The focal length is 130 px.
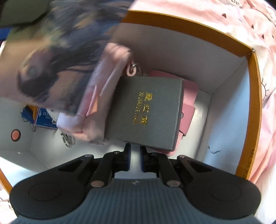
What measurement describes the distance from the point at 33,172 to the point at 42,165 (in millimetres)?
37

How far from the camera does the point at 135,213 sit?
0.04 m

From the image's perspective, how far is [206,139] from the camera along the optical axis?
0.16 m

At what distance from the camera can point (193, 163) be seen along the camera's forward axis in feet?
0.26

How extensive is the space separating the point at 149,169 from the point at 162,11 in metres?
0.26

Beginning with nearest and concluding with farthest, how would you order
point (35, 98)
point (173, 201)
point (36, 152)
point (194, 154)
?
1. point (173, 201)
2. point (35, 98)
3. point (194, 154)
4. point (36, 152)

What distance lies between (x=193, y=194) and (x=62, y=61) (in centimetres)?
10.5

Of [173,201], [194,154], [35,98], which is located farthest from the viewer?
[194,154]

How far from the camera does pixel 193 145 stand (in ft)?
0.56

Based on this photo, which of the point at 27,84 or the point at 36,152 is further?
the point at 36,152

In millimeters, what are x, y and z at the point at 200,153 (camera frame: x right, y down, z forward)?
(93, 54, 163)

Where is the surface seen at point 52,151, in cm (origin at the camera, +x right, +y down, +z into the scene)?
(-16.1, 6.8, 20.5)

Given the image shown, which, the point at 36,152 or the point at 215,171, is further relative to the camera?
the point at 36,152

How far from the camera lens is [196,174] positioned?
0.199 feet

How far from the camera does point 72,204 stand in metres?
0.04

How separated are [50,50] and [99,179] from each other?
8.2 cm

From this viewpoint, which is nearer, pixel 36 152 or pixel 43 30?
pixel 43 30

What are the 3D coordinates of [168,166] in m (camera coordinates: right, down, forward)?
(0.021, 0.032, 0.076)

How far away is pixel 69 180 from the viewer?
0.05 meters

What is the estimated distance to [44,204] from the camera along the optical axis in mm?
34

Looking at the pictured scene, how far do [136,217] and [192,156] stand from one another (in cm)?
15.8

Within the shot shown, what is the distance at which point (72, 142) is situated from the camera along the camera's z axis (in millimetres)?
200

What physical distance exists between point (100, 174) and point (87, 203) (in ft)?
0.08
